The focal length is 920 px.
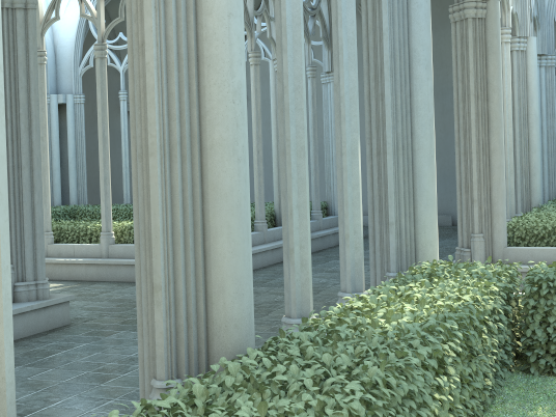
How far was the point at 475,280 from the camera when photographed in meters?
7.42

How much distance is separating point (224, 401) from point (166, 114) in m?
1.48

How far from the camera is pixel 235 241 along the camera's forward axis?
4.70 metres

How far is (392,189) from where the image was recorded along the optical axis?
8.85 metres

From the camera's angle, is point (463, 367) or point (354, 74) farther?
point (354, 74)

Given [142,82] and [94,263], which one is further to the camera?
[94,263]

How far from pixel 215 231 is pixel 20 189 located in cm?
656

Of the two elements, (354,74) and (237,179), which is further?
(354,74)

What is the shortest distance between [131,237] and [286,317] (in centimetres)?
988

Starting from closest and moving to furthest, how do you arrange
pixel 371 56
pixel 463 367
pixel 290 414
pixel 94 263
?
pixel 290 414, pixel 463 367, pixel 371 56, pixel 94 263

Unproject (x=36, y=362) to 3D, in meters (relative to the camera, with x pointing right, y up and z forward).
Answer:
(-2.37, -1.52, 8.93)

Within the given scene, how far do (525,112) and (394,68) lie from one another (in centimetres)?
932

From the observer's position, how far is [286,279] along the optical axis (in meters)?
6.46

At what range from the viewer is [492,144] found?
521 inches

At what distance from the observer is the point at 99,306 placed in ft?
41.1

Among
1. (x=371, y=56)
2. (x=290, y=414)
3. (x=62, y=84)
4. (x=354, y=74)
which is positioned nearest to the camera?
(x=290, y=414)

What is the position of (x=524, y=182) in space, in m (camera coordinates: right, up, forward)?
(4.52, 0.50, 17.50)

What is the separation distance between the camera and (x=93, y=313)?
11.9m

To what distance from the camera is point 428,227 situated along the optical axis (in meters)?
8.99

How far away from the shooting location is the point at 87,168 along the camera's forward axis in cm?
3059

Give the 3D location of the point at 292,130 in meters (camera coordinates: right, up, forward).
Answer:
(0.09, 0.54, 6.34)

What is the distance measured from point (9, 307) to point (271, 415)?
1.12 meters

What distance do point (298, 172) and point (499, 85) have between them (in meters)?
7.61
